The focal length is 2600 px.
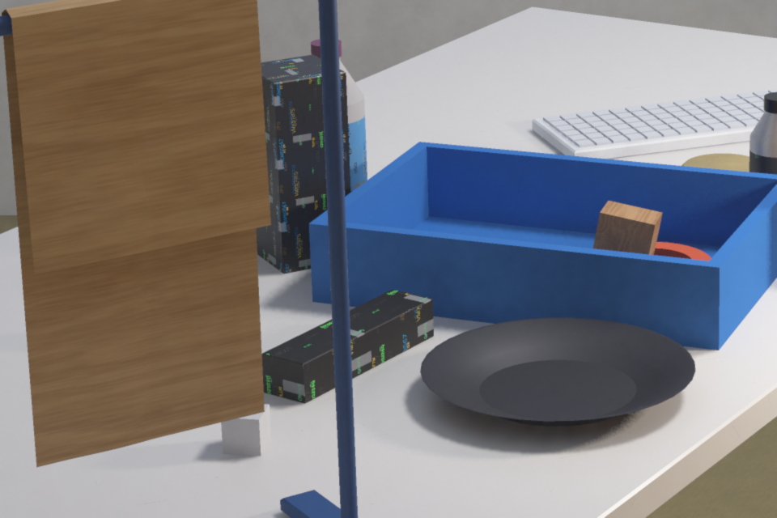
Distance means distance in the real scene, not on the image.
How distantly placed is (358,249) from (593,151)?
477 mm

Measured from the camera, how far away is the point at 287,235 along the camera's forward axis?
2.411m

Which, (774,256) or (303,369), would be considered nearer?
(303,369)

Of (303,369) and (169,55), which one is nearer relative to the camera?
(169,55)

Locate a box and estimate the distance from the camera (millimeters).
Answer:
[371, 341], 2184 millimeters

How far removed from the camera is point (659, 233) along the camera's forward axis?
2465 millimetres

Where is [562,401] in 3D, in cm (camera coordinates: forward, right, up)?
(210.2, 14.1, -11.6)

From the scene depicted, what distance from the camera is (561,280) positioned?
224.4 cm

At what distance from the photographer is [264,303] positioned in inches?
92.58

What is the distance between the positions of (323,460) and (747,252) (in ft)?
1.532

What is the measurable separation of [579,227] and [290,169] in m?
0.298

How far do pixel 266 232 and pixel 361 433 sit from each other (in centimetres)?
42.1

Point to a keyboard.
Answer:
[655, 126]

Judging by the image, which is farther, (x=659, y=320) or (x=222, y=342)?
(x=659, y=320)

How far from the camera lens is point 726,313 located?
7.273 feet

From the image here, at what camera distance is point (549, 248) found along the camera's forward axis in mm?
2242

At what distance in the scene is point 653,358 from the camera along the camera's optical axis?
7.074 ft

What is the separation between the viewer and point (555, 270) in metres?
2.243

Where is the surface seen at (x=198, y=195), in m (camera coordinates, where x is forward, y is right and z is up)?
(1.716, -0.126, 0.042)
